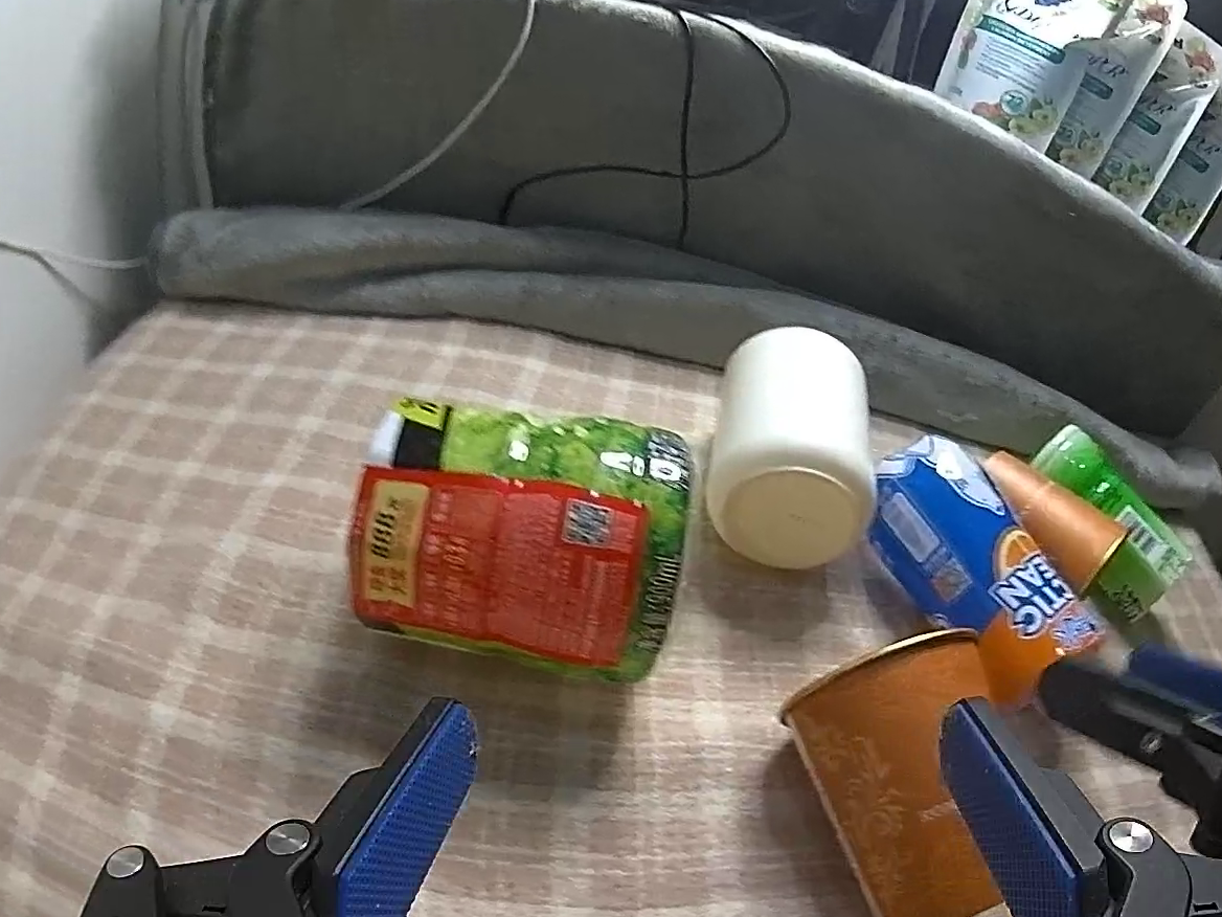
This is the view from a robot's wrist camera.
### Determine whether the white jar is wider than 0.09 meters. Format: JSON
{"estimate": false}

### The orange paper cup at x=868, y=727 and the white jar at x=793, y=490: distance, in m? Format: JSON
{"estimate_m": 0.102}

### If you measured from the camera, would the orange paper cup at x=868, y=727 or the white jar be closer? Format: JSON
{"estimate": "orange paper cup"}

